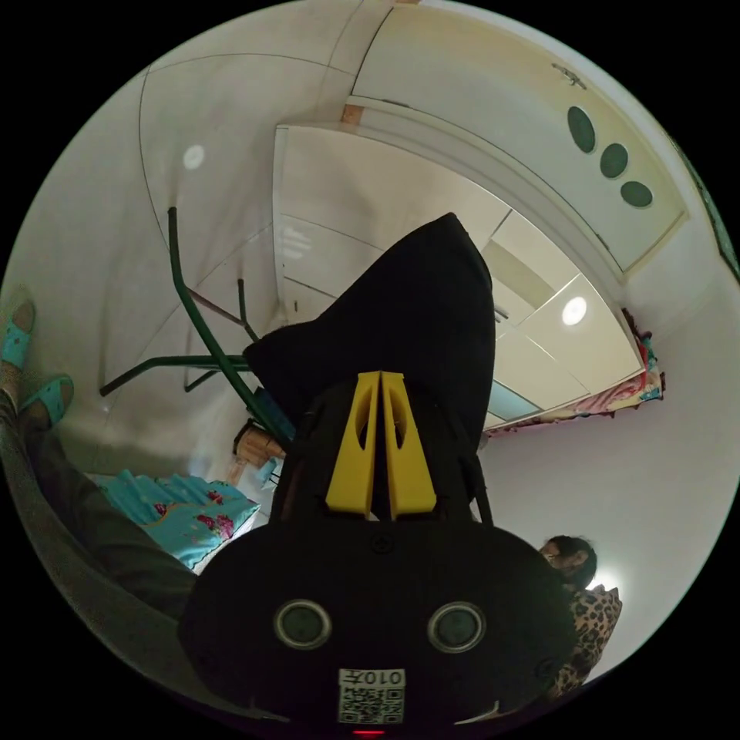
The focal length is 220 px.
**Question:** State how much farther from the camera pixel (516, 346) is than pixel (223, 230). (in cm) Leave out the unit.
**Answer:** 41.6

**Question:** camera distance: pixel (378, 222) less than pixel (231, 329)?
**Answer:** Yes

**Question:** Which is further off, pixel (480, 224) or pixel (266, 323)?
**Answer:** pixel (266, 323)

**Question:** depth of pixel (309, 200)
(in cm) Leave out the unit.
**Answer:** 72.8

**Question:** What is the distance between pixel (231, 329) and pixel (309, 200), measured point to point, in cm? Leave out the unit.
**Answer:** 82.0

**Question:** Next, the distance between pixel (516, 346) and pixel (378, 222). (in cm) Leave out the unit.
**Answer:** 96.5

